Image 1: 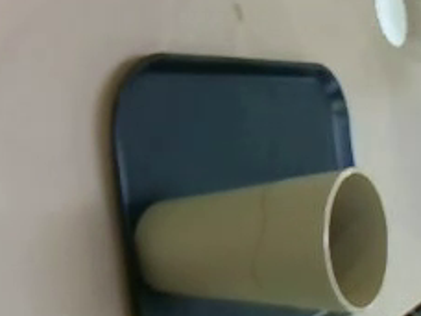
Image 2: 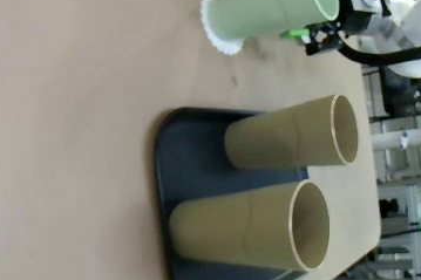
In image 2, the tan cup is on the right.
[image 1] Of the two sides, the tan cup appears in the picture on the right.
